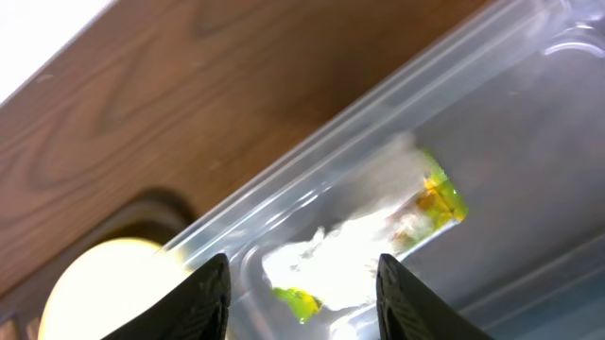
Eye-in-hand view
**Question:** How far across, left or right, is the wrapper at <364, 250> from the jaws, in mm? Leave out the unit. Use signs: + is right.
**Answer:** 44

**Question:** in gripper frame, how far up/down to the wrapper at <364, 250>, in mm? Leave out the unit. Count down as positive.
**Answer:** 67

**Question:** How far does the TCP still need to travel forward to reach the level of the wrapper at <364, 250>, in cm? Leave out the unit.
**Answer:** 9.6

